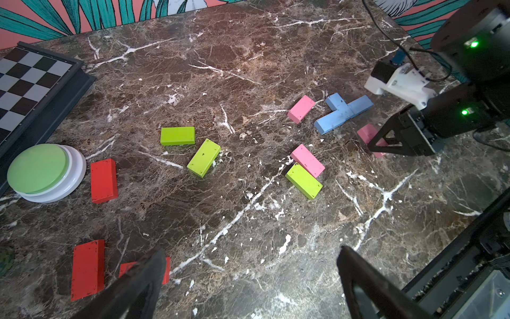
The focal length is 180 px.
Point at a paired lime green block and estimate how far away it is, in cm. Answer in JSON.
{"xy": [301, 178], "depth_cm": 31.5}
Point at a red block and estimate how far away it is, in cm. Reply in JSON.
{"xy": [87, 284], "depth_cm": 22.9}
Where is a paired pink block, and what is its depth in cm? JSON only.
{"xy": [305, 103], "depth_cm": 38.2}
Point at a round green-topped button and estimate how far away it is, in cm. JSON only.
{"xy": [41, 168], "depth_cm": 25.8}
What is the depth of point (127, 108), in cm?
34.8
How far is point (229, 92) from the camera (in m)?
0.389
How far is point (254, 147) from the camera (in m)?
0.345
